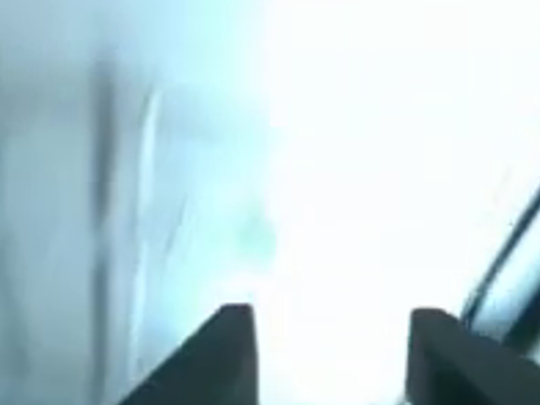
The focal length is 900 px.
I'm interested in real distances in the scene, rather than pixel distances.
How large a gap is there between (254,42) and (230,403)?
220.6 centimetres

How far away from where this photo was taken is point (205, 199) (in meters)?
2.75

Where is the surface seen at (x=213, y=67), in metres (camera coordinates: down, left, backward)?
(-0.353, 0.149, -2.332)

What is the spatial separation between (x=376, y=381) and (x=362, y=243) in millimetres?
784

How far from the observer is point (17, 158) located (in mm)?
2743

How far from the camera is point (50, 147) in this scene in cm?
268.6

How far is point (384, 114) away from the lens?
7.724 ft

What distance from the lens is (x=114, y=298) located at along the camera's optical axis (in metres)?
3.24

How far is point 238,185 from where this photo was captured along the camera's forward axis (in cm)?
267.7

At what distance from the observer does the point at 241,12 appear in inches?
85.56

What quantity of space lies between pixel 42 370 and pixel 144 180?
4.523 feet

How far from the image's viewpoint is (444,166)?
8.096ft

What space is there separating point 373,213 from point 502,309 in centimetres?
81.5

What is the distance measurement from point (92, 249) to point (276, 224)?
2.241 feet

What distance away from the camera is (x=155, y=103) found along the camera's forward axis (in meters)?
2.47

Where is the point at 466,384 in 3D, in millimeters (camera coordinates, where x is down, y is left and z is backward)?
(17, -18, -83)

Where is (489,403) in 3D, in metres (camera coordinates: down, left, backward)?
(0.017, -0.019, -0.078)
